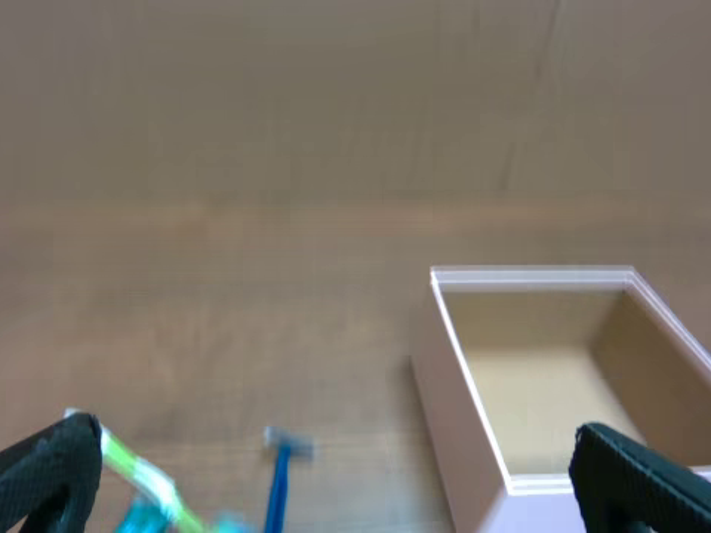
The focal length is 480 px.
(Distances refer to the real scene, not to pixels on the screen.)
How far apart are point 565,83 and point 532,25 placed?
9.6 cm

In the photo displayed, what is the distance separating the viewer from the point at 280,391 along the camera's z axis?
16.47 inches

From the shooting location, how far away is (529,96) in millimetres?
638

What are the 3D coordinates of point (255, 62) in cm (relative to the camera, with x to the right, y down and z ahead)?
(-11.5, -23.4, 54.9)

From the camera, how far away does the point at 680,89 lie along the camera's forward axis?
2.202 ft

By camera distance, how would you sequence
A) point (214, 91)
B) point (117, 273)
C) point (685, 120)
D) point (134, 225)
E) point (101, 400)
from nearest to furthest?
point (101, 400) → point (117, 273) → point (214, 91) → point (134, 225) → point (685, 120)

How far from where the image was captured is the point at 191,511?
0.330 meters

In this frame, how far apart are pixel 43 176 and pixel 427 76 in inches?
19.48

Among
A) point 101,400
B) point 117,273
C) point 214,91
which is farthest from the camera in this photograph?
point 214,91

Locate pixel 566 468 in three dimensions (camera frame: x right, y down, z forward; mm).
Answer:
(167, 161, 384)

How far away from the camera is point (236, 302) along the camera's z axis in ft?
1.643

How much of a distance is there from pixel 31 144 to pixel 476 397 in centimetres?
57.6

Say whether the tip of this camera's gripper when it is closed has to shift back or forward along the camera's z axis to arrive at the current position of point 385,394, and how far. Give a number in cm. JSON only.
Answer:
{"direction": "forward", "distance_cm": 33.1}

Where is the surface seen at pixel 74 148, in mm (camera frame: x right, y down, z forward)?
(-343, -144, 572)

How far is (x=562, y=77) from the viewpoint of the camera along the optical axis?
0.630 metres

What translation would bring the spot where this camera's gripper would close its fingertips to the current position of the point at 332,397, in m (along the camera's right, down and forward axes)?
(-0.016, 0.080, 0.323)

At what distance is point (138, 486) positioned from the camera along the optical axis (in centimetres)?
33.9

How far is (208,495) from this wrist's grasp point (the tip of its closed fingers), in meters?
0.296

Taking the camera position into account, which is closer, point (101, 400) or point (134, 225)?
point (101, 400)

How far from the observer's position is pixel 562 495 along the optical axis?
0.899 feet

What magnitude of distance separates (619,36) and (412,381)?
510mm

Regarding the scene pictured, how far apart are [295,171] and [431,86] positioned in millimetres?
205

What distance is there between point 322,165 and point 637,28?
43.0 cm

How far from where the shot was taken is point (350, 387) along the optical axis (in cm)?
42.9

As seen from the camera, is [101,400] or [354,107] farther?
[354,107]

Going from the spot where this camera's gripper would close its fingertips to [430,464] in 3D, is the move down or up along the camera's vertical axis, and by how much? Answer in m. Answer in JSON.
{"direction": "down", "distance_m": 0.121}
